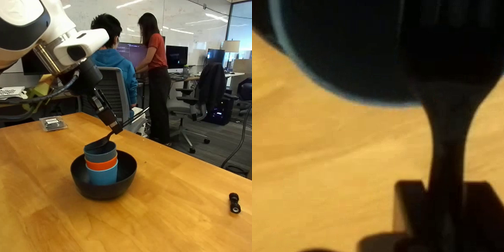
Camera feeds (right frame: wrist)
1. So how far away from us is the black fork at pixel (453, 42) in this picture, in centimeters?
Its depth is about 16.1 centimeters.
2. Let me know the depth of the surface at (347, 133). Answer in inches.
15.5 inches.
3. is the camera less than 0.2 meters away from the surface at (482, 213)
yes
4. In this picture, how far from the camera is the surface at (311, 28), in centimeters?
The depth is 19.2 centimeters.
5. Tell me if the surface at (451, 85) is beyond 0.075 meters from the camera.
yes
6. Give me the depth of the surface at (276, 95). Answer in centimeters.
Maybe 35.9 centimeters.
